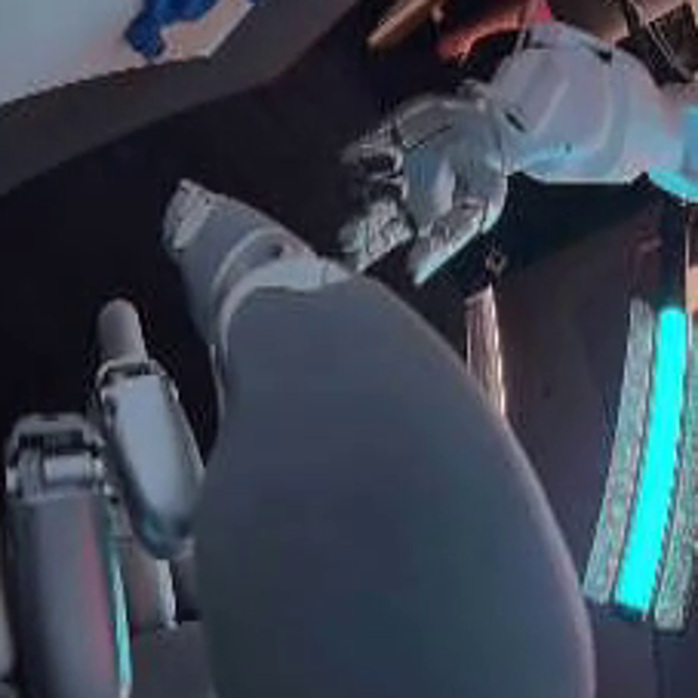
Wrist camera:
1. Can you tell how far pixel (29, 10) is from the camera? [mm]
118 mm
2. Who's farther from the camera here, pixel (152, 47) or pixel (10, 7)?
pixel (152, 47)
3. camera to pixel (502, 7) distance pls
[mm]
1587 mm
